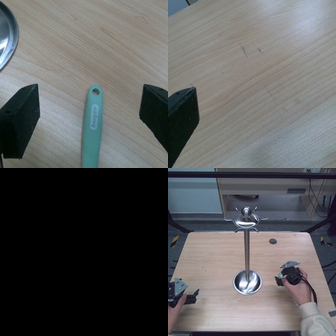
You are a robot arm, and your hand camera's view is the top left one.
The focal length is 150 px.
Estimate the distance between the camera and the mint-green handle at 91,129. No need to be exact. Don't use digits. fourteen centimetres
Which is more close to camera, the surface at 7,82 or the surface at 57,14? the surface at 7,82
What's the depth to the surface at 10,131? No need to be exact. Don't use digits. six centimetres
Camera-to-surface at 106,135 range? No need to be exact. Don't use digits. fifteen centimetres
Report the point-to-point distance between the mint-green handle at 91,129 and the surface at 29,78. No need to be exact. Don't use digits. eight centimetres
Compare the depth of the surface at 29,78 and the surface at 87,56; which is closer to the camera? the surface at 29,78
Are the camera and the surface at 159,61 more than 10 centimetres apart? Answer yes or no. yes
